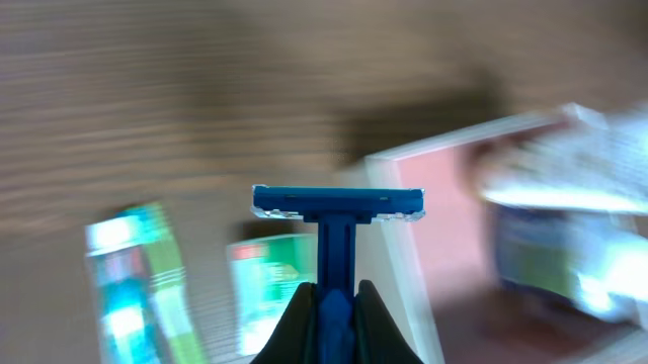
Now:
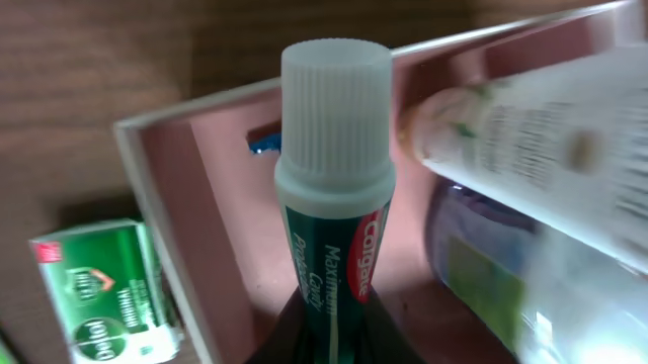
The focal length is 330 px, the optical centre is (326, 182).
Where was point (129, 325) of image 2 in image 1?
hidden
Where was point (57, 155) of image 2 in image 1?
[247, 190]
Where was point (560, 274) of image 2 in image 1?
[583, 241]
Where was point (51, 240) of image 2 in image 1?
[253, 241]
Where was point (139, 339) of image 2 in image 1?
hidden
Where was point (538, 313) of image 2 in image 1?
[576, 269]
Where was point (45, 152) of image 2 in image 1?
[240, 188]
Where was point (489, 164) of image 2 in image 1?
[533, 180]
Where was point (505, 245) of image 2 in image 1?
[545, 235]
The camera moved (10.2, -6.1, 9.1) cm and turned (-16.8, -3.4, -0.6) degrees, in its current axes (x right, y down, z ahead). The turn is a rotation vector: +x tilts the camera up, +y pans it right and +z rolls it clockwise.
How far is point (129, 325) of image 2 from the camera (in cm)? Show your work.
In image 1: hidden, so can't triangulate
Depth ≈ 17.9 cm
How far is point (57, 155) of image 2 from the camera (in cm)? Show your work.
In image 1: (247, 190)
Lens distortion: small
Without the rotation = (247, 190) rotated by (16.8, 3.4, 0.6) degrees = (265, 91)
Shift in x = 265 - 57 = 208 px
Pixels from centre = 265 - 326 = -61 px
Depth = (focal length · move right - pixels from centre · move ahead) / shift = (330 · 10.2 - (-61) · 9.1) / 208 = (3366 - (-555.1)) / 208 = 3921.1 / 208 = 18.9 cm
